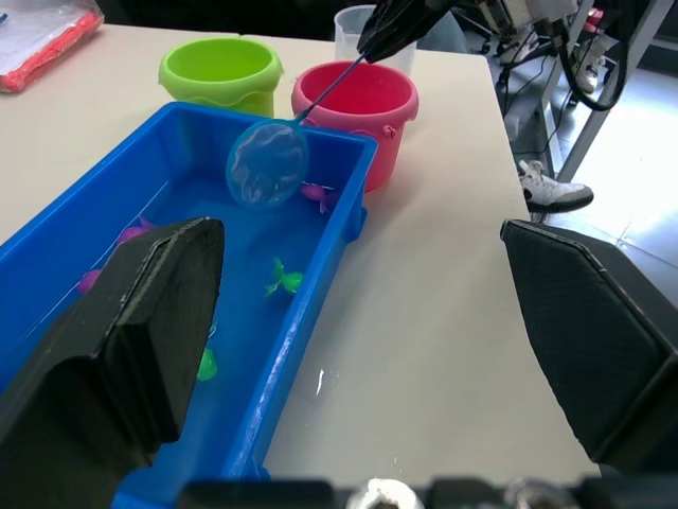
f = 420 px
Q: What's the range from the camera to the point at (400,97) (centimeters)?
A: 40.0cm
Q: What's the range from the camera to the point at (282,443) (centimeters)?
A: 25.2cm
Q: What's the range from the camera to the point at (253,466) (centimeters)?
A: 19.6cm
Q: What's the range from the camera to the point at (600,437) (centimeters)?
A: 6.7cm
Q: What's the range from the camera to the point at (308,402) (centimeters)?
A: 27.1cm
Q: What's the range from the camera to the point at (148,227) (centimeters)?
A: 34.4cm
